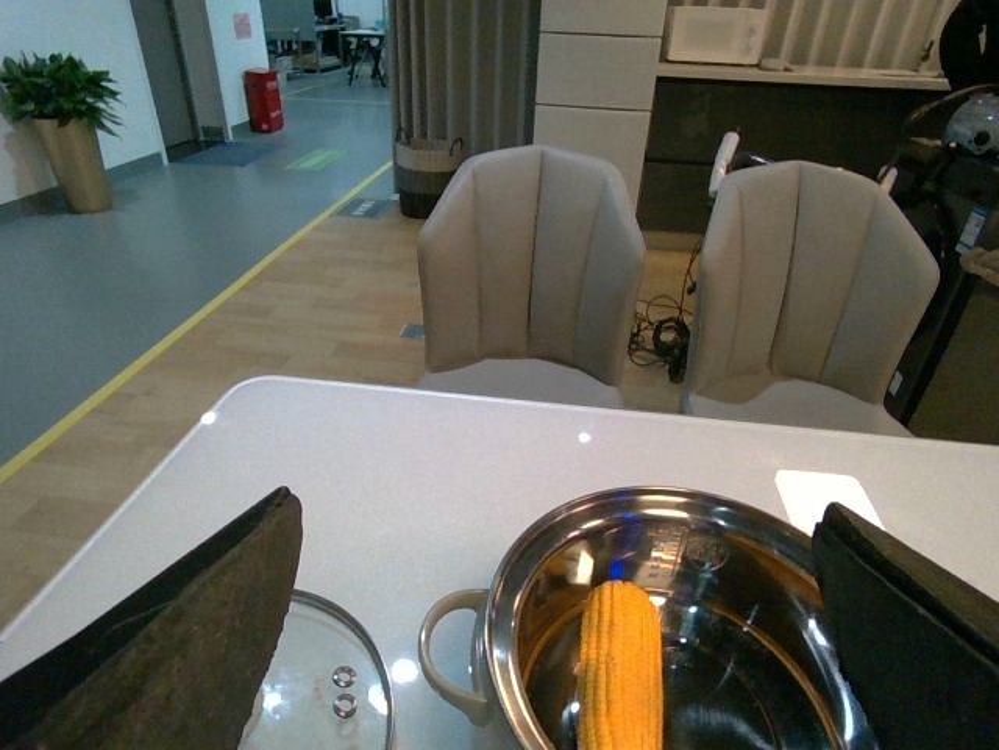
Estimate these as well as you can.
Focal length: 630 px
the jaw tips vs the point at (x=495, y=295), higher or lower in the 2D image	Lower
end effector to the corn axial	5.8 in
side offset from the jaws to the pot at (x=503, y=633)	0.2 in to the left
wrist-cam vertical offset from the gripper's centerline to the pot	8.8 in down
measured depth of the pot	13.5 in
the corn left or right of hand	Right
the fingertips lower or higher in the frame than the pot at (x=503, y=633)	Higher
